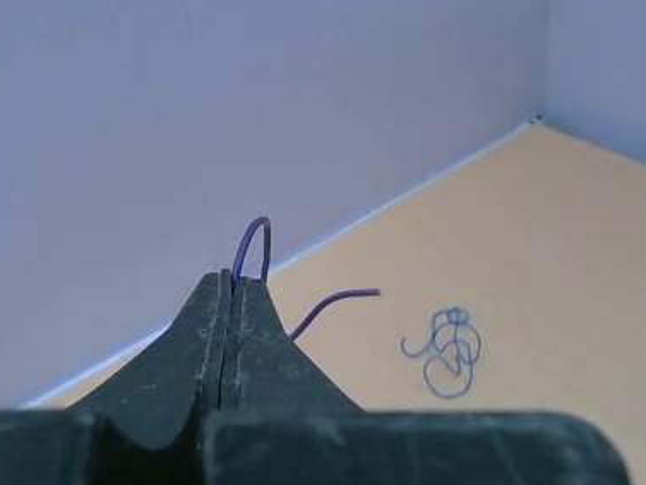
Guess how far point column 352, row 117 is from the lens. (Unit: mm)
Somewhere near 800 millimeters.

Is point column 561, row 168 nearer to the camera than point column 64, row 50, or the other way round?
Pretty sure it's point column 64, row 50.

Is point column 160, row 280 less than 1000 millimeters out from the lens? Return a boolean.
true

What distance is there between point column 160, row 280 and point column 370, row 158? (Unit: mm)
~306 millimeters

Camera-wise, point column 225, row 72 or point column 287, row 175, which is closer?
Point column 225, row 72 is closer.

